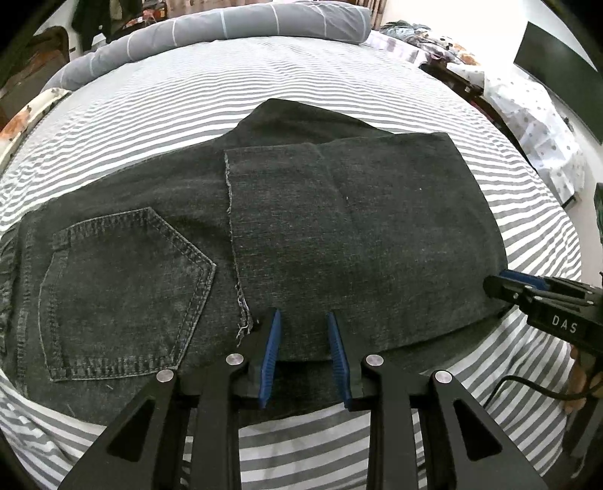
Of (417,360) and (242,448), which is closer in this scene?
(242,448)

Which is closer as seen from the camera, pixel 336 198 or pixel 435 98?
pixel 336 198

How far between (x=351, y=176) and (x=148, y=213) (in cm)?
15.2

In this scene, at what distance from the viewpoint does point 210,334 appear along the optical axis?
0.110 metres

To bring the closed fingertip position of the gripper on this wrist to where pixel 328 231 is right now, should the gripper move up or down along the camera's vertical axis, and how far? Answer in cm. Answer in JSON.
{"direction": "up", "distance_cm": 4.9}

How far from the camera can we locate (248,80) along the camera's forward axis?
10.37 inches

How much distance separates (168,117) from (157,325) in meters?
0.232

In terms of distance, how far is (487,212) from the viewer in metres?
0.187

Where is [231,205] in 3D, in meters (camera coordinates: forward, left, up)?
(0.139, 0.044, 0.031)

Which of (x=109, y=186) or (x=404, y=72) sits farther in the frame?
(x=404, y=72)

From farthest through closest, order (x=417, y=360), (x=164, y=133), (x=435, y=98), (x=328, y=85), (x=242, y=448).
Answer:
(x=435, y=98)
(x=328, y=85)
(x=164, y=133)
(x=417, y=360)
(x=242, y=448)

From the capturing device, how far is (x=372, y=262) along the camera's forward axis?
137mm

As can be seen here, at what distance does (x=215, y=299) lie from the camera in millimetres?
117

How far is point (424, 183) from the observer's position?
0.186m

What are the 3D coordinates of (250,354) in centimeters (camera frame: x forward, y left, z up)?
(8.0, 2.0, -3.8)

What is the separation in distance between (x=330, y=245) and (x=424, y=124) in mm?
276

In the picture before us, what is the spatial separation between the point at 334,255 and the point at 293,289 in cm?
3.1

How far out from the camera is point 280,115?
19.1cm

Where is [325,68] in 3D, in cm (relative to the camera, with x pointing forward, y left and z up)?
(33.4, -4.4, 35.5)

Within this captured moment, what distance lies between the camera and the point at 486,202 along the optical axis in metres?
0.194

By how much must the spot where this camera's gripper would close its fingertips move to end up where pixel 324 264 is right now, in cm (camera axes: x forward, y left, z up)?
(0.0, -1.3, 2.9)

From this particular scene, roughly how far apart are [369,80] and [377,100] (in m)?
0.117

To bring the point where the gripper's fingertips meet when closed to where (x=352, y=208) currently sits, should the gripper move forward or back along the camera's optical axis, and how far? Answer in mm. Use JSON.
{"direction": "forward", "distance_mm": 26}

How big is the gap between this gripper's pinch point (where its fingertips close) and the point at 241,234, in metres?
0.059

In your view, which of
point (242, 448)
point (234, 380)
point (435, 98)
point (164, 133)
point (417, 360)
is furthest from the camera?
point (435, 98)

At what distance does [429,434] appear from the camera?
0.049 meters

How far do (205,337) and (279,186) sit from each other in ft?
0.345
